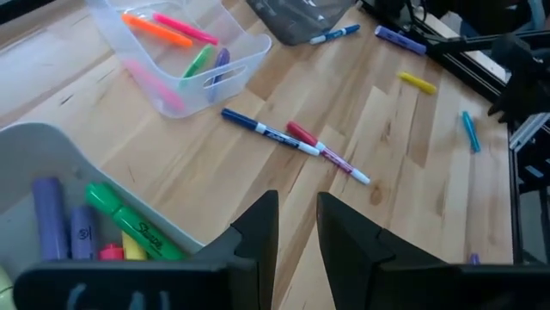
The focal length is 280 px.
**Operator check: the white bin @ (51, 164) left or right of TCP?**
Easy: left.

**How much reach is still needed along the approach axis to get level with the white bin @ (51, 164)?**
Approximately 0.114 m.

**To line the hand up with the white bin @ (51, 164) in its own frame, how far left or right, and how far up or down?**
The gripper should go 0.196 m to the left and 0.027 m down.

